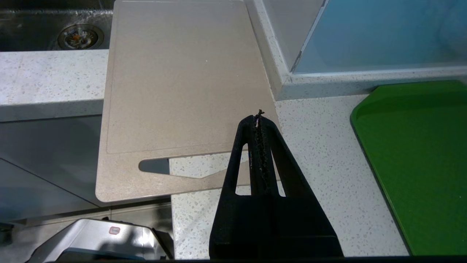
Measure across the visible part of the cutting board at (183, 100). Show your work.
Physical size ≈ 24.4 cm
Endpoints: (104, 101), (272, 99)
Apparent size = √((272 − 104)² + (101 − 99)²) = 168 px
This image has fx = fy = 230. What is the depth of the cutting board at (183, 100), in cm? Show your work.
Distance = focal length × physical size / apparent size = 230 × 24.4 / 168 = 33.4 cm
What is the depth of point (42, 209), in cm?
81.3
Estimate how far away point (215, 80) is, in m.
0.369
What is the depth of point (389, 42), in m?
0.322
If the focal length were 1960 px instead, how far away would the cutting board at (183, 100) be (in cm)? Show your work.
Distance = focal length × physical size / apparent size = 1960 × 24.4 / 168 = 284.7 cm
